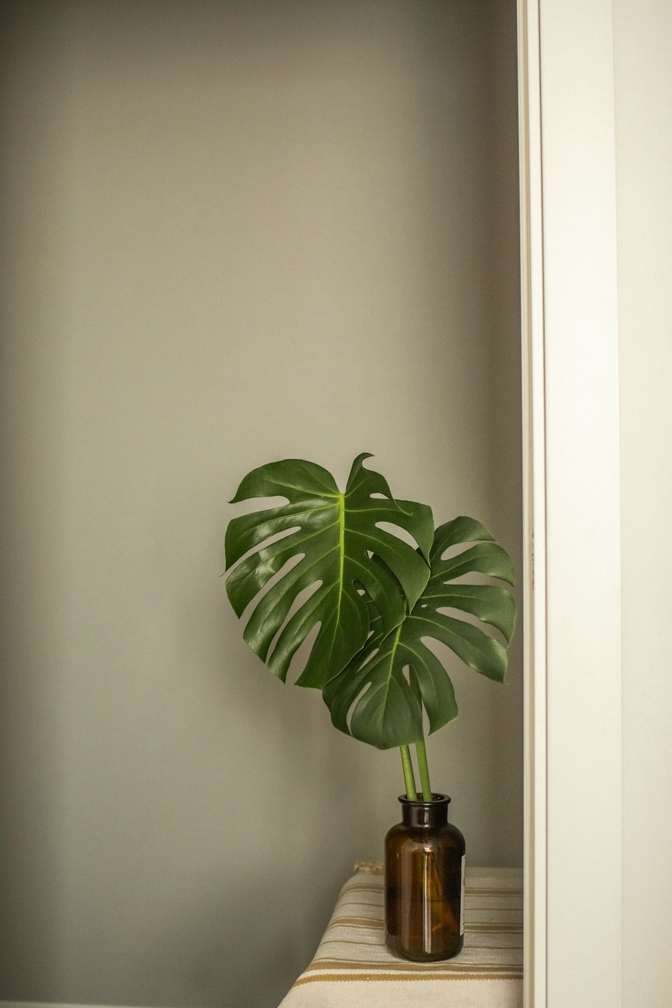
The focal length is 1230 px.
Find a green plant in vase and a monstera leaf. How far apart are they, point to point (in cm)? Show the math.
Green plant in vase: at (373, 631), depth ≈ 144.0 cm
Monstera leaf: at (324, 562), depth ≈ 144.9 cm
Gap across the image ≈ 10.0 cm
Depth gap = 144.9 − 144.0 = 0.9 cm
Total distance = √(gap across the image² + depth gap²) = √(10.0² + 0.9²) = 10.0 cm
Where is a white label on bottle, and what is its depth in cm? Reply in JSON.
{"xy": [462, 897], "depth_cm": 141.8}
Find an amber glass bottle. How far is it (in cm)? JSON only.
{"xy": [425, 883], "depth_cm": 140.1}
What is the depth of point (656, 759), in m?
1.27
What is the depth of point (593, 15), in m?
1.30
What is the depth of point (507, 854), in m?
1.85
